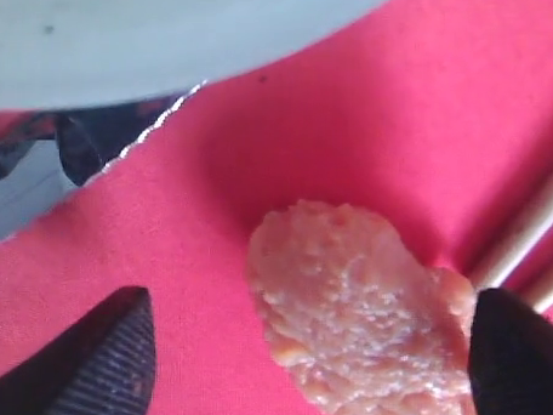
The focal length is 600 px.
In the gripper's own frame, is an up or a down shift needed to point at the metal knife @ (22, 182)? Up.
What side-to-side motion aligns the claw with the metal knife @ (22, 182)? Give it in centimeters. Left by 6 centimeters.
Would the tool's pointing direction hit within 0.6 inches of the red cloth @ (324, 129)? No.
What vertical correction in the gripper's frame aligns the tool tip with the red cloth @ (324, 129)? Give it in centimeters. Up by 4 centimeters.
